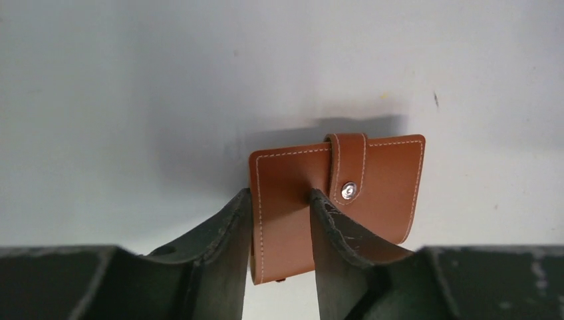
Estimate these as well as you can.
Is the point at 362,267 or is the point at 519,63 the farther one from the camera?
Answer: point at 519,63
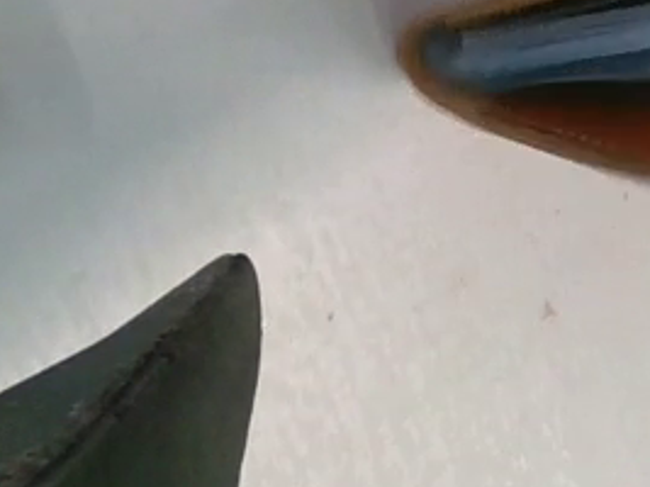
Is the point at 363,144 or is the point at 81,30 the farther one from the camera?
Answer: point at 363,144
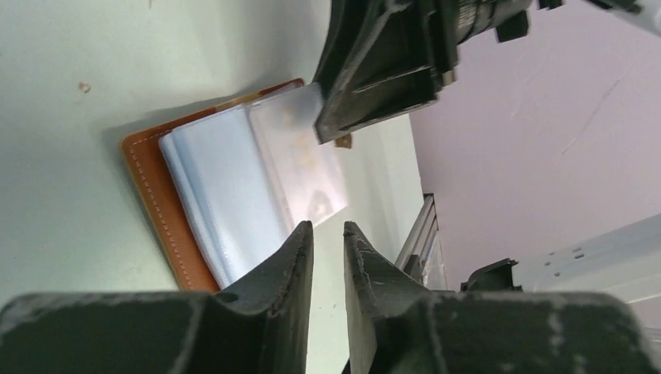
Is the point at 458,165 or is the point at 180,255 the farther one from the camera?
Answer: point at 458,165
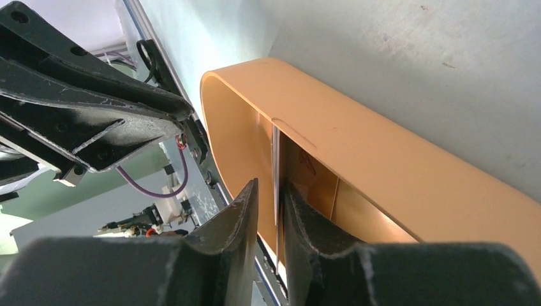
Is the point at 471,176 or is the point at 56,47 the farther one from the camera?
Answer: point at 56,47
